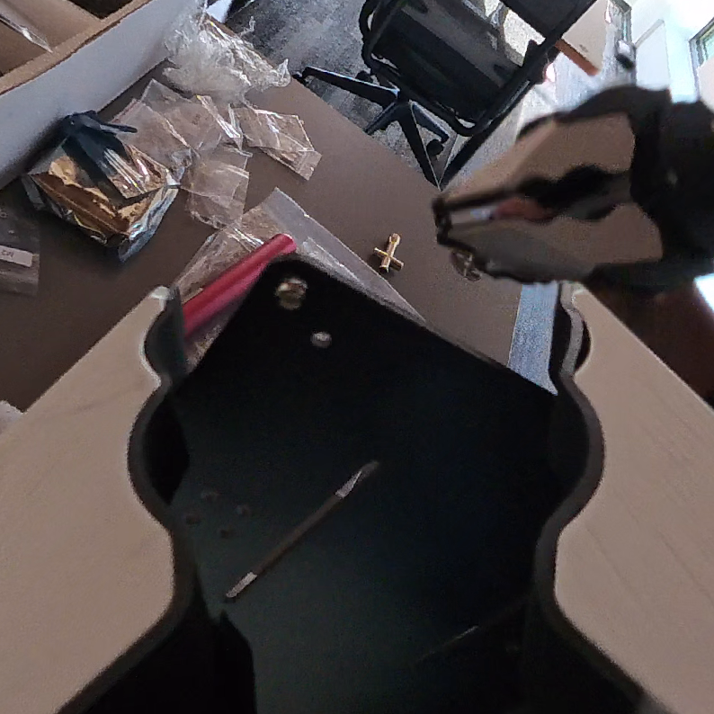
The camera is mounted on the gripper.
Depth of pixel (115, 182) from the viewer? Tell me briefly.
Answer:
44.6 cm from the camera.
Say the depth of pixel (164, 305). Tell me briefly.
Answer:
12.3 cm, roughly.
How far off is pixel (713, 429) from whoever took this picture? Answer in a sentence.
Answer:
It's roughly 9.5 cm from the lens.
